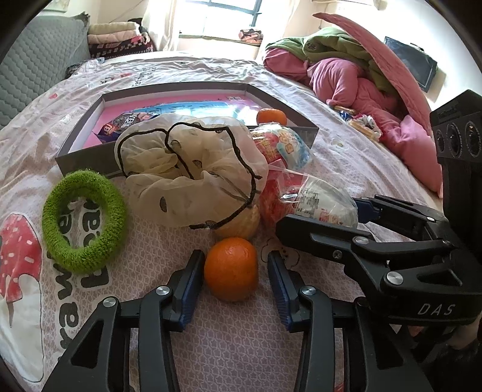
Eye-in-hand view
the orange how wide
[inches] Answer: 1.2 in
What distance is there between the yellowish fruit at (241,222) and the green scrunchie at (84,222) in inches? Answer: 4.6 in
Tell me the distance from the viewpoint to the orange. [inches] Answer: 3.6 in
